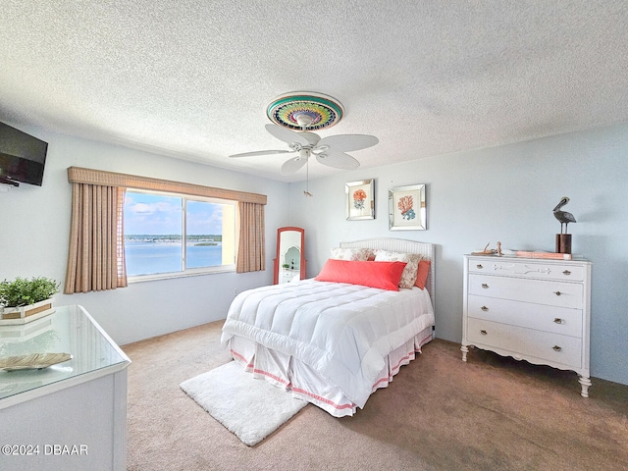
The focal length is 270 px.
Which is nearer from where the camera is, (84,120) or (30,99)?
(30,99)

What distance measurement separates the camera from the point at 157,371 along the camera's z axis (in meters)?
2.56

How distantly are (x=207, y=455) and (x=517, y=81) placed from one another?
307cm

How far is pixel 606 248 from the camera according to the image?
8.21ft

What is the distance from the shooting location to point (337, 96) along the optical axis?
2023mm

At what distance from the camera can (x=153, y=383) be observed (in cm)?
237

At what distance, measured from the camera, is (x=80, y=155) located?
292cm

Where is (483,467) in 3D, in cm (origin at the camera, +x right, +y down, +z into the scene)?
(95, 130, 151)

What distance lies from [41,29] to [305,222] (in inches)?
153

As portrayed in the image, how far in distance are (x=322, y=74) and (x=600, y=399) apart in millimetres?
3280

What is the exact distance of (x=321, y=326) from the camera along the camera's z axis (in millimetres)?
2049

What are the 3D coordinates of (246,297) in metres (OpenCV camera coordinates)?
(-0.66, 0.61, 2.66)

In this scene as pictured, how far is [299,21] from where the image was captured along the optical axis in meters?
1.34

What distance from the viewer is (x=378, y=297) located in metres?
2.65

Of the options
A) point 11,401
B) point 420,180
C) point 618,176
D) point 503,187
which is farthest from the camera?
point 420,180

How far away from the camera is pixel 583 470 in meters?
1.49

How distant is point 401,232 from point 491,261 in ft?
4.32

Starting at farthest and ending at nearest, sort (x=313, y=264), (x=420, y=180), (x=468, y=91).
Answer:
(x=313, y=264) > (x=420, y=180) > (x=468, y=91)

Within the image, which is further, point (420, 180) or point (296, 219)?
point (296, 219)

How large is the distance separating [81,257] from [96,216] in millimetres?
463

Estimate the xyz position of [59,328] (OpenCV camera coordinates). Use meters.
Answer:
(-1.29, 0.47, 1.37)

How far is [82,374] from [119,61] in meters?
1.76
